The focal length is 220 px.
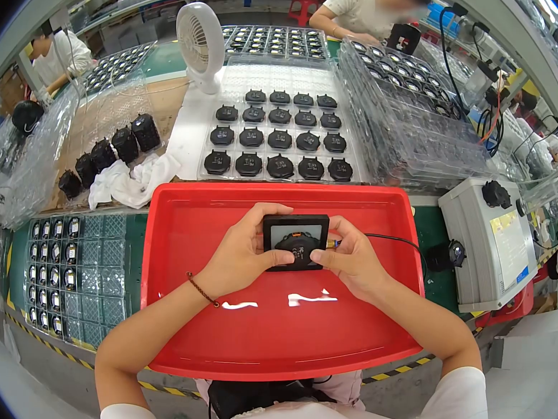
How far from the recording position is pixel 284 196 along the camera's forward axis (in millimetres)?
335

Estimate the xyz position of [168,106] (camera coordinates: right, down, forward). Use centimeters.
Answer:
(-29.3, -27.2, 48.5)

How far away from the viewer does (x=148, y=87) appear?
0.516m

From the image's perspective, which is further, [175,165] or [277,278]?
[175,165]

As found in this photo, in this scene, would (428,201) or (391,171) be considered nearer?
(391,171)

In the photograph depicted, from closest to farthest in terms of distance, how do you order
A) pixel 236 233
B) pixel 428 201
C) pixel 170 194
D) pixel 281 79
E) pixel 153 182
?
1. pixel 236 233
2. pixel 170 194
3. pixel 153 182
4. pixel 428 201
5. pixel 281 79

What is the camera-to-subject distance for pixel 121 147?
35.3cm

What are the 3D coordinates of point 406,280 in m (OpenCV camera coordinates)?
(0.223, 0.125, 0.327)

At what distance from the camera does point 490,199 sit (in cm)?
28.8

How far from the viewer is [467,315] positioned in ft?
1.124

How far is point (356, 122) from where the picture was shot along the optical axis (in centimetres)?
43.7

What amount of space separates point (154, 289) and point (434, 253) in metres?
0.529

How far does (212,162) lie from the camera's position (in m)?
0.384

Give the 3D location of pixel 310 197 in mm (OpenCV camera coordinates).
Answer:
(48, -18, 342)

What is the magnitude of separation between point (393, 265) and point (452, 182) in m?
0.233

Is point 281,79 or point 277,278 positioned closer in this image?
point 277,278

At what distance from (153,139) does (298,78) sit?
40.1 cm

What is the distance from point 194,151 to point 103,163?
0.203 metres

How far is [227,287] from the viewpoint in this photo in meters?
0.223

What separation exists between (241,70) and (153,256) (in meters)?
0.515

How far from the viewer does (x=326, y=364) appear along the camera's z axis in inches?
10.68

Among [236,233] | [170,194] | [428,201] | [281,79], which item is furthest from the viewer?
[281,79]

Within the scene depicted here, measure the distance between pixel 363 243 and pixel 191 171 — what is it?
0.319m
